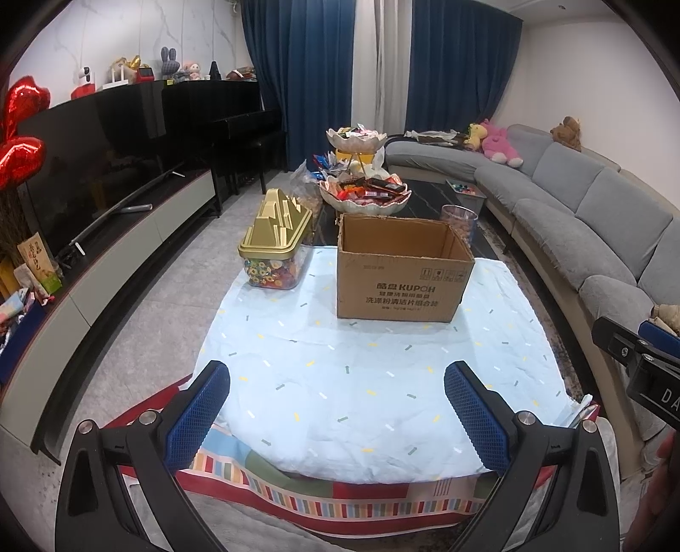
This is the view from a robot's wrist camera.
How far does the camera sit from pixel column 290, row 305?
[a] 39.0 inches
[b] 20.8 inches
b
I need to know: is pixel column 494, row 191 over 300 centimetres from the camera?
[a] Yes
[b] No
b
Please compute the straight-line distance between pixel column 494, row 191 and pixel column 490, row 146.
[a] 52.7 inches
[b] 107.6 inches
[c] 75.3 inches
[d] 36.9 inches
d
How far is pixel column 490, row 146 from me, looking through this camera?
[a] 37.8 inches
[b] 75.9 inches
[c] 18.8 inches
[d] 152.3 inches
b
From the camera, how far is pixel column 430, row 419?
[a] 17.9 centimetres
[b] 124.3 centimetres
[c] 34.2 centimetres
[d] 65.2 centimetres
c
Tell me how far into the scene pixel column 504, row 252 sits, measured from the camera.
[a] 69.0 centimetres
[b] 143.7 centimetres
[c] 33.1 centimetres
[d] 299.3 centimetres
b
